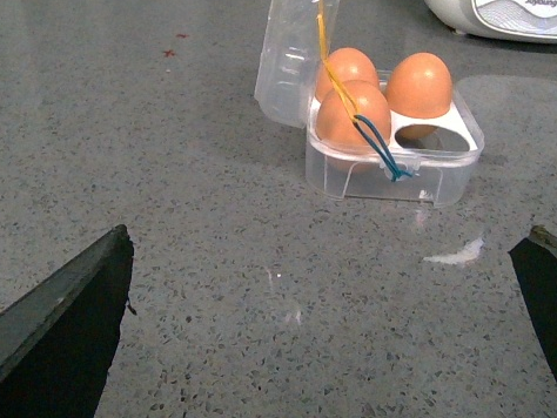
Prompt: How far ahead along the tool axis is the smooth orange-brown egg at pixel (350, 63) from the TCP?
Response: Looks like 7.6 inches.

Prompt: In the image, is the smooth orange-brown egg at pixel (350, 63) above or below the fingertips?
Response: The smooth orange-brown egg at pixel (350, 63) appears above the fingertips in the image.

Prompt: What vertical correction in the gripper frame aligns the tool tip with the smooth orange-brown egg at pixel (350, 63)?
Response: Shift 1.2 inches down.

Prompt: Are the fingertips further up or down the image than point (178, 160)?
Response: In the image, the fingertips appear further down.

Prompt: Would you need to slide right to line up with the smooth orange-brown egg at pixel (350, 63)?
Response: yes

